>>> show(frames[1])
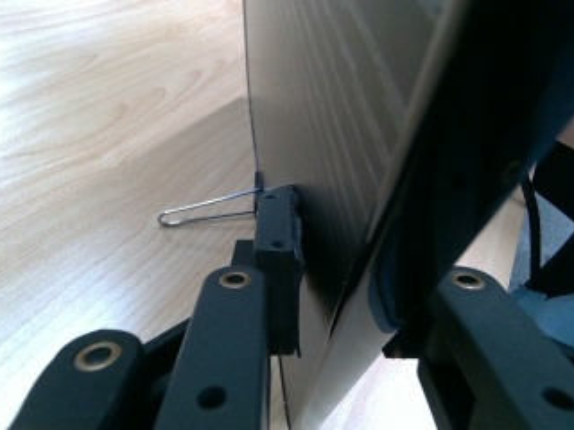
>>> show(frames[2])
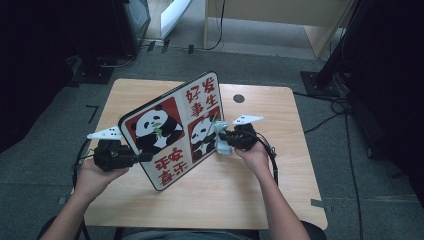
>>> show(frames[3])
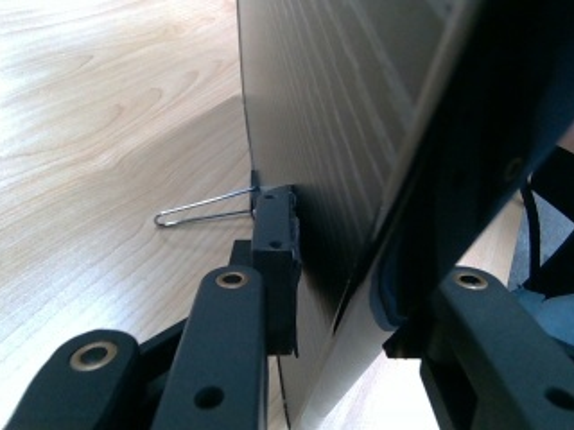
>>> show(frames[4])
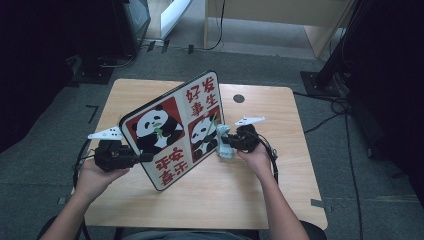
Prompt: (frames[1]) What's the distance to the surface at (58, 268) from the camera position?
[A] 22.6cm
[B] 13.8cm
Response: [A]

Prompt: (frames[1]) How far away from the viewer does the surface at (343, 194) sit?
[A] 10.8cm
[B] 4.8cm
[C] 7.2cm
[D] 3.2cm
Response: [C]

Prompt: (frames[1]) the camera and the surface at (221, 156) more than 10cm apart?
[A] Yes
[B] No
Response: [A]

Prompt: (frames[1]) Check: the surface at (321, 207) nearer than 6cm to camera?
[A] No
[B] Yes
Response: [A]

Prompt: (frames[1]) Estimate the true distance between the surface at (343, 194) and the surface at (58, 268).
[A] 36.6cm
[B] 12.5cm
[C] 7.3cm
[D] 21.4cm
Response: [D]

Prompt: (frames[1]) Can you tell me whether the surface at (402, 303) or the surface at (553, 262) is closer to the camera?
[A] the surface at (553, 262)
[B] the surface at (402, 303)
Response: [B]

